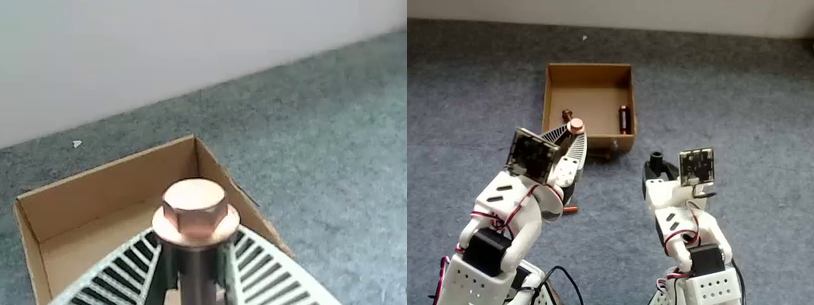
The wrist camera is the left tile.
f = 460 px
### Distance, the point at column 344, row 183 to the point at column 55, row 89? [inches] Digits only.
11.8

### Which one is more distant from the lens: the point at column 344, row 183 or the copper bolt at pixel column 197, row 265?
point at column 344, row 183

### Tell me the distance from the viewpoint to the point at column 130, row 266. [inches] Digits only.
4.3

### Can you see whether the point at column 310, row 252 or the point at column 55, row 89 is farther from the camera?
point at column 55, row 89

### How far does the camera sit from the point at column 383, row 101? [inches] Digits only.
19.5

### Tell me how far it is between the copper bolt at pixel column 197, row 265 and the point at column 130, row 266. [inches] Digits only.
0.7

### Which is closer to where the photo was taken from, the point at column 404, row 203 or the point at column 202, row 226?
point at column 202, row 226

